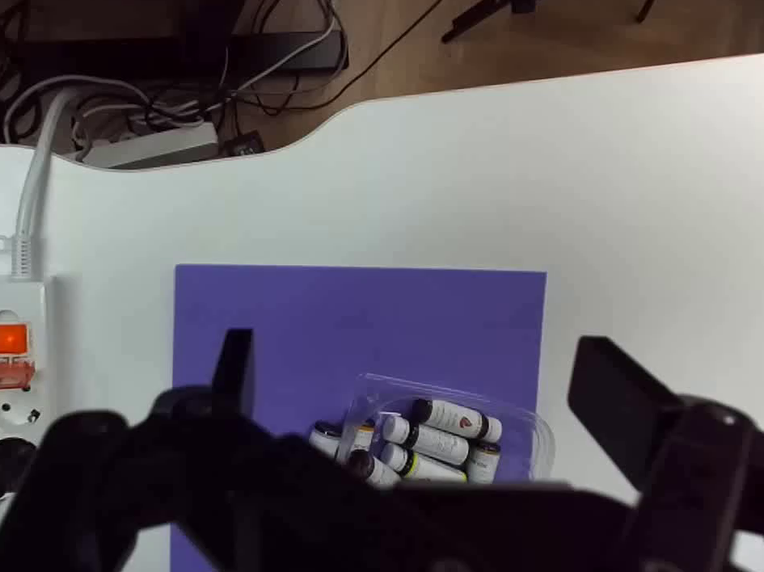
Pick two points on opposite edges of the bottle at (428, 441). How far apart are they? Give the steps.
Real span ≈ 7.8 cm
Edges: (383, 426), (467, 454)
Span in pixels = √((467 − 383)² + (454 − 426)²) = 89 px
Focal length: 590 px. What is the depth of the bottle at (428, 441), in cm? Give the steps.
Depth = focal length × real span ÷ span in pixels = 590 × 7.8 ÷ 89 = 51.7 cm
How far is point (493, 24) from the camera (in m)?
1.41
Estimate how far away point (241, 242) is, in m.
0.46
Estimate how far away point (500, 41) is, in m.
1.42
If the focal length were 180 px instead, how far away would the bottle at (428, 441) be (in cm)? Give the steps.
Depth = focal length × real span ÷ span in pixels = 180 × 7.8 ÷ 89 = 15.8 cm
